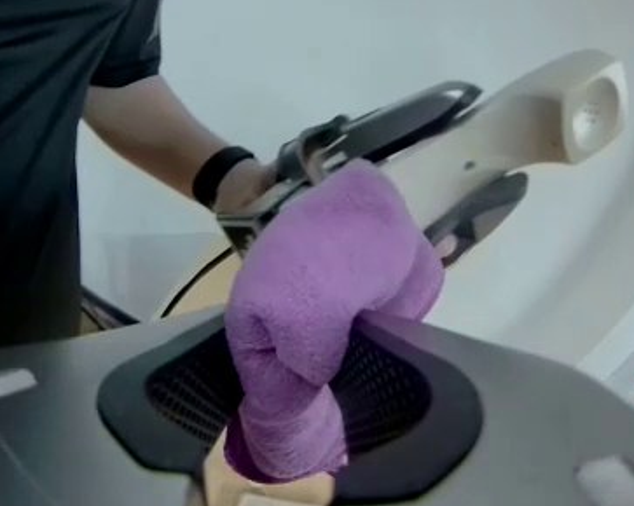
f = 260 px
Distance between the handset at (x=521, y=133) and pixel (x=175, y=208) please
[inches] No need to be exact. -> 31 inches
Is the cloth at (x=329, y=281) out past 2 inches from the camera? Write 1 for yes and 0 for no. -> 1
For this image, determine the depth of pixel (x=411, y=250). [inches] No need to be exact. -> 4 inches
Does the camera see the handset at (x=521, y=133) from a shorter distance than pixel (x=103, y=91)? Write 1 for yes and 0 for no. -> 1
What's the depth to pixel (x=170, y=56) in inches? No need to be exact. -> 19 inches
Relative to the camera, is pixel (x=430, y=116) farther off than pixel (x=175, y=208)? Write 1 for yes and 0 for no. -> 0
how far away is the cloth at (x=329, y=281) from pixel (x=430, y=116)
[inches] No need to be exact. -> 4 inches
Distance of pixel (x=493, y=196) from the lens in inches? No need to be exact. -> 5 inches
